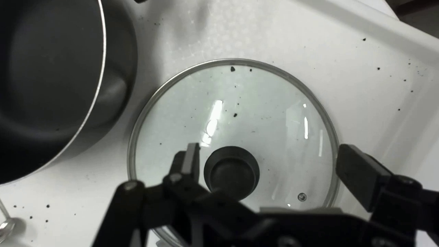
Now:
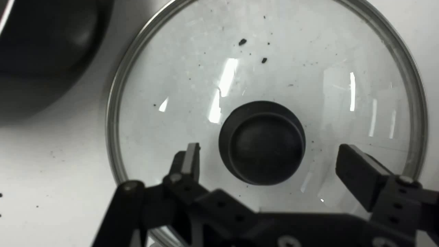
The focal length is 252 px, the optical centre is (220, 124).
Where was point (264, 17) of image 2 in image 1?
[235, 86]
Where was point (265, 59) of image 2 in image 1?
[236, 114]
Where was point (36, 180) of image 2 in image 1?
[75, 196]
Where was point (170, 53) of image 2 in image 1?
[172, 109]
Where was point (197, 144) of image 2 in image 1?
on the gripper
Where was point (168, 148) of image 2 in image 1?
hidden
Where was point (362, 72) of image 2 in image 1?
[299, 123]
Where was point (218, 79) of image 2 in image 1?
[205, 126]
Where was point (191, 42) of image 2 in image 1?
[186, 102]
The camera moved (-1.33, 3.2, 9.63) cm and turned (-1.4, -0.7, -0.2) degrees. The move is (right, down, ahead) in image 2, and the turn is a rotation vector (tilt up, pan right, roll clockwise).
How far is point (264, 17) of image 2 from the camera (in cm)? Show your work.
In image 1: (235, 86)
Lens distortion: small
Corrected for the turn = (235, 86) rotated by (1.4, 0.7, 0.2) degrees = (238, 80)
Parallax in y = 80 - 17 = 63 px
Pixels from centre = 80 - 124 = -44 px
Depth = (focal length * move down - pixels from centre * move ahead) / parallax = (252 * 3.2 - (-44) * 9.63) / 63 = (806.4 - (-423.72)) / 63 = 1230.12 / 63 = 19.5 cm
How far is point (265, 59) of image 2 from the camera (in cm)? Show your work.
In image 1: (236, 114)
Lens distortion: small
Corrected for the turn = (236, 114) rotated by (1.4, 0.7, 0.2) degrees = (239, 108)
Parallax in y = 108 - 59 = 49 px
Pixels from centre = 108 - 124 = -16 px
Depth = (focal length * move down - pixels from centre * move ahead) / parallax = (252 * 3.2 - (-16) * 9.63) / 49 = (806.4 - (-154.08)) / 49 = 960.48 / 49 = 19.6 cm
